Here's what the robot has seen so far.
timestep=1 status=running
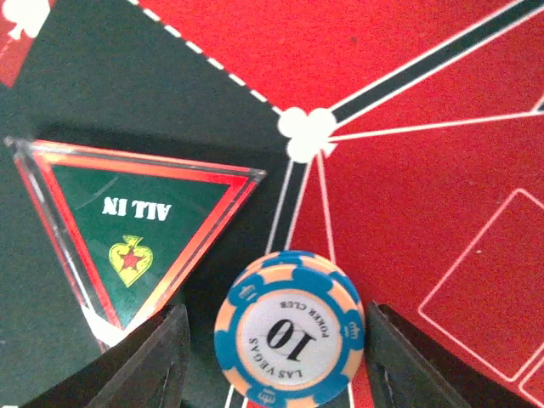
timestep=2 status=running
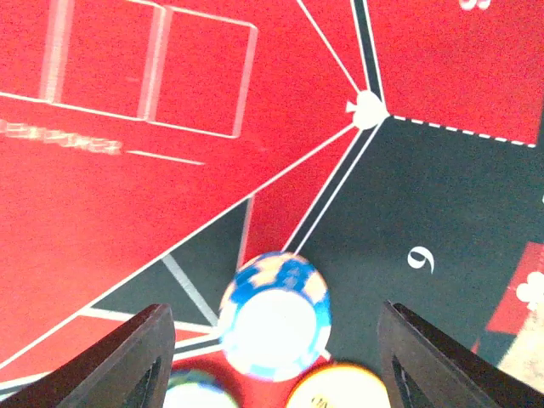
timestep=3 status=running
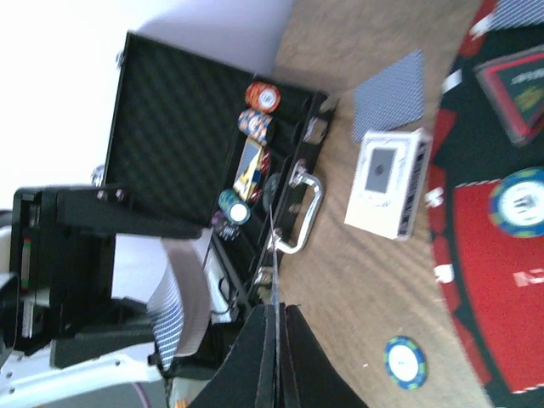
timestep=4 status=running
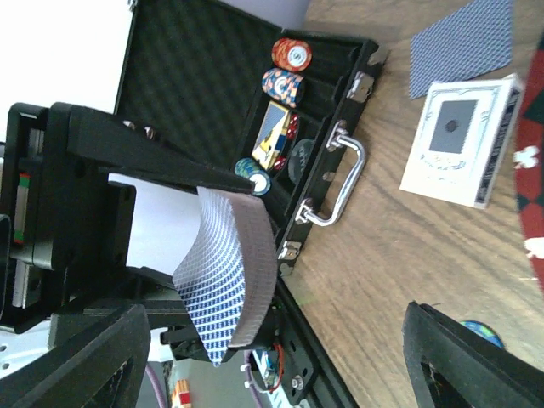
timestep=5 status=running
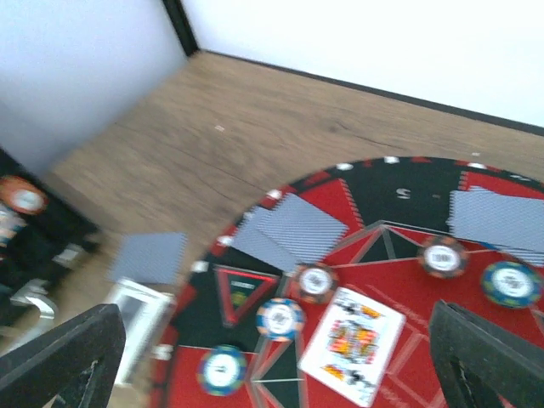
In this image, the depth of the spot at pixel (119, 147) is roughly 0.545 metres.
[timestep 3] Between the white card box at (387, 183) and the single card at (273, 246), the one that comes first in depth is the white card box.
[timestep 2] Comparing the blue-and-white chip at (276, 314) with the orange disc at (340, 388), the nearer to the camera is the blue-and-white chip.
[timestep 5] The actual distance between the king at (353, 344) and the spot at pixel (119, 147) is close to 0.464 metres.
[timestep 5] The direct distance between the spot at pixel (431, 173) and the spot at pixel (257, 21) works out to 0.399 metres.
